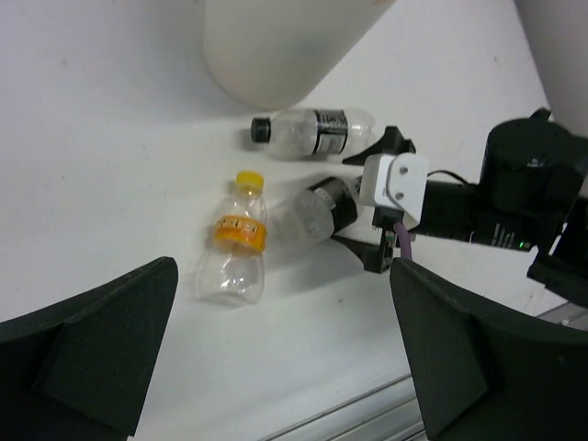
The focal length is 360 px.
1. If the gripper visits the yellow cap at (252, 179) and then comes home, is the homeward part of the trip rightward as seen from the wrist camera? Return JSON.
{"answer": "yes"}
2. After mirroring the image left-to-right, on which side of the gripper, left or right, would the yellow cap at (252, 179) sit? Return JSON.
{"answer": "right"}
